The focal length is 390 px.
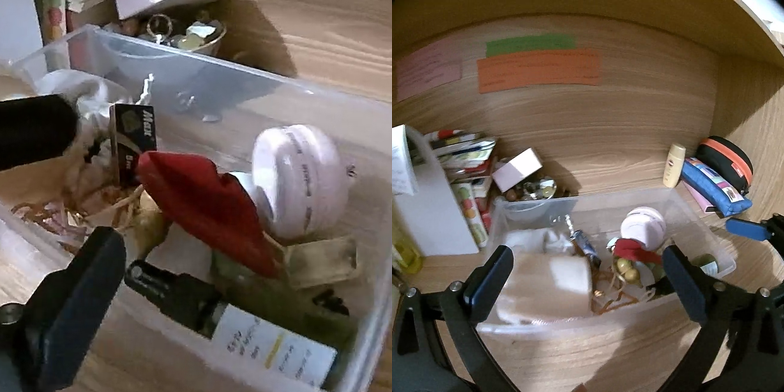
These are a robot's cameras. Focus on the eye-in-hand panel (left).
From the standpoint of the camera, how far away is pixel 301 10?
0.306 m

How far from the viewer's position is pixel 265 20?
328 mm

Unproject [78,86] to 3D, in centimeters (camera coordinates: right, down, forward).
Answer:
(-7.3, -6.3, 22.5)

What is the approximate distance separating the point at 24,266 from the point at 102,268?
151 millimetres

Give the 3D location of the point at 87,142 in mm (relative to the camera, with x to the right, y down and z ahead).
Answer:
(-61, -28, 214)

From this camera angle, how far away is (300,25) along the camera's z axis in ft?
1.034

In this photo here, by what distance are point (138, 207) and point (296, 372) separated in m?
0.110

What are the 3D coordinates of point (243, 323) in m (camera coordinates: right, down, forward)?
(0.015, 0.045, 0.133)

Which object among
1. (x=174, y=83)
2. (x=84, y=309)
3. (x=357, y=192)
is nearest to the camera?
(x=84, y=309)

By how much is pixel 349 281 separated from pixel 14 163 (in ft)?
0.579

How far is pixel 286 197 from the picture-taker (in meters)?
0.181

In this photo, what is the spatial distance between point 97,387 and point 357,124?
19.8 centimetres

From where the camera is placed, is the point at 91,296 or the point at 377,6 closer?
the point at 91,296

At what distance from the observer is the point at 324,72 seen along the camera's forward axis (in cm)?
33.4

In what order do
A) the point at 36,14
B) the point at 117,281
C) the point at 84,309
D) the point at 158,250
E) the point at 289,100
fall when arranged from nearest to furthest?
the point at 84,309 → the point at 117,281 → the point at 158,250 → the point at 289,100 → the point at 36,14

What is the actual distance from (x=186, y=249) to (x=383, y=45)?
9.63 inches

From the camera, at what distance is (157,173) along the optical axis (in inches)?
6.95

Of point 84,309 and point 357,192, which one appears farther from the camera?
point 357,192

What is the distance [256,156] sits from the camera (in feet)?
0.683

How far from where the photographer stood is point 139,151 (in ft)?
0.733

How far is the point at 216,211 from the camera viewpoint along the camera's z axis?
0.183 m

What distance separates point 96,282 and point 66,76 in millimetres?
172

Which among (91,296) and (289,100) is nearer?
(91,296)
